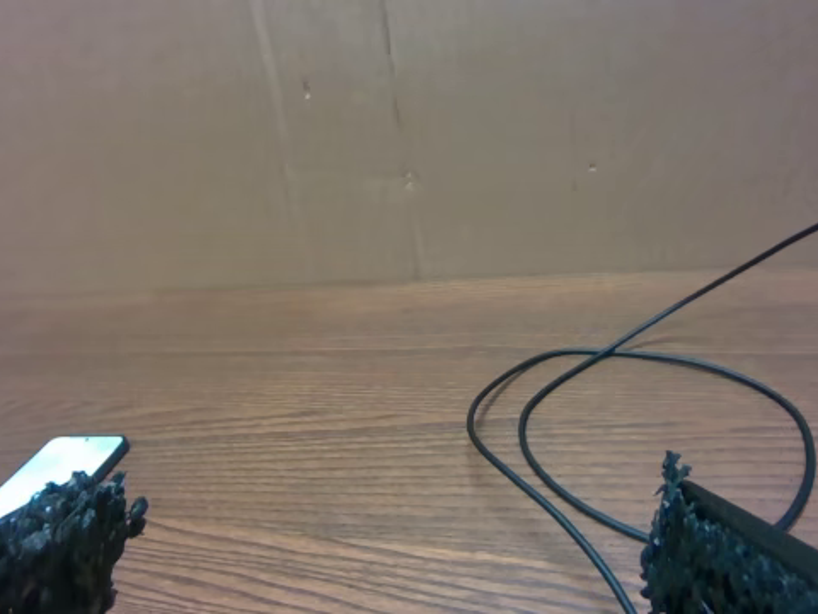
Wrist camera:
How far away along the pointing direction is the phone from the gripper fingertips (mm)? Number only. 268
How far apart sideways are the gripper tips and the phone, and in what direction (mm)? 239 left
